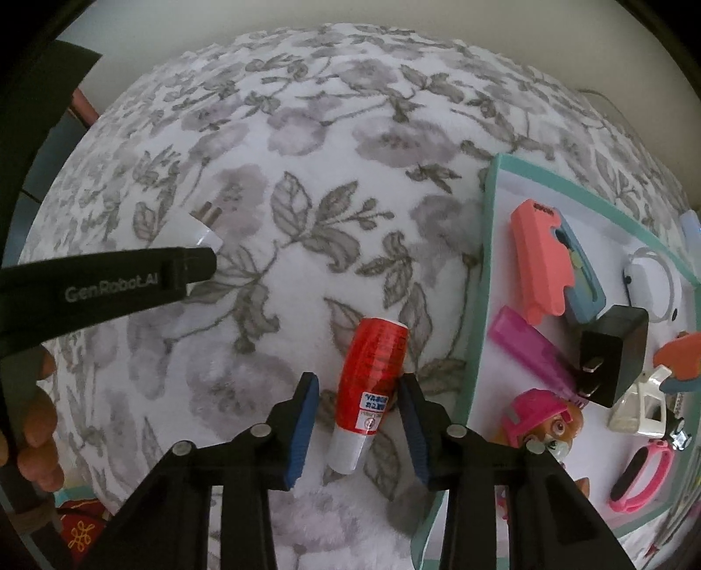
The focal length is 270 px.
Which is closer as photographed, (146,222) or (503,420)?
(503,420)

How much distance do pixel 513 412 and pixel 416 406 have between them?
0.053 metres

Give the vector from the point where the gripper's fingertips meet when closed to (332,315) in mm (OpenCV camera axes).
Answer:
(-13, -33, 14)

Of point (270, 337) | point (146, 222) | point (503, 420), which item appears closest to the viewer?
point (503, 420)

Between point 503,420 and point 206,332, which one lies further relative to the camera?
point 206,332

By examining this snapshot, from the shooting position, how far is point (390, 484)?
0.120m

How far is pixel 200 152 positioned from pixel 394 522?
12.28 inches

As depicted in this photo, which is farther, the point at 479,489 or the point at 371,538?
the point at 371,538

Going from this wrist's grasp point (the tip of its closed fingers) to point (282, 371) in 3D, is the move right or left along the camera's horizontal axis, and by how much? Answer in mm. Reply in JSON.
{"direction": "left", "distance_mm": 40}

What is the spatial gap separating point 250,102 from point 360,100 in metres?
0.114

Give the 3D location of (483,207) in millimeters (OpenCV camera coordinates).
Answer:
(82, -65, 150)

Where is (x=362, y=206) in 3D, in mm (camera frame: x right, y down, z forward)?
(4, -63, 157)

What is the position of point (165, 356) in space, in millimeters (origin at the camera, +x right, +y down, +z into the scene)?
(-125, 31, 144)

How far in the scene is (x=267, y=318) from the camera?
0.145 meters

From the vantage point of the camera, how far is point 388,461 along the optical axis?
4.85 inches

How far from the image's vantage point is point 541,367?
11.6cm

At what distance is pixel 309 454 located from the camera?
0.127 metres

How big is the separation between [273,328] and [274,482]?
0.095m

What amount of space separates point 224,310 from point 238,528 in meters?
0.130

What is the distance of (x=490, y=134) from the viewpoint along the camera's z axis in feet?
0.532

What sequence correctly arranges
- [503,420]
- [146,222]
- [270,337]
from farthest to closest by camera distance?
1. [146,222]
2. [270,337]
3. [503,420]

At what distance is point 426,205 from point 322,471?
16.4 cm

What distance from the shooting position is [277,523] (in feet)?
0.382

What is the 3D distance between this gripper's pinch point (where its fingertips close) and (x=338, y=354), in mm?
19

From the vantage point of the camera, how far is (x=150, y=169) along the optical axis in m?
0.190

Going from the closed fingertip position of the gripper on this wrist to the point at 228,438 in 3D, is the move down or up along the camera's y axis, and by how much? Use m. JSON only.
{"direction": "down", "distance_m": 0.038}

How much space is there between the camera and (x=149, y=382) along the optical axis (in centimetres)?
14.1
